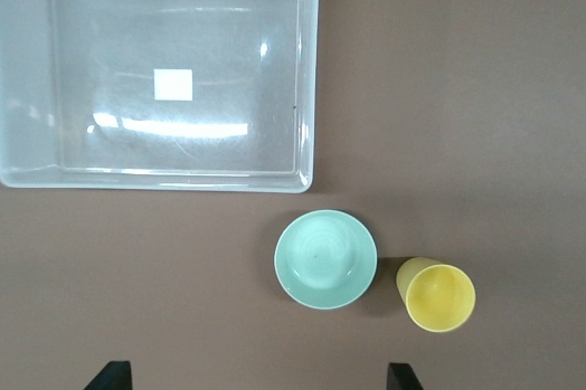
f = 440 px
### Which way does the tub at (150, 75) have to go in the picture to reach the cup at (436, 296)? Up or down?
down

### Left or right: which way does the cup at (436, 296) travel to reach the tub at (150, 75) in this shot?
left

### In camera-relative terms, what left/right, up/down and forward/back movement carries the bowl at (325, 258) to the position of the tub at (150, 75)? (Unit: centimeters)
21.2 cm left, 22.0 cm up and 3.5 cm back

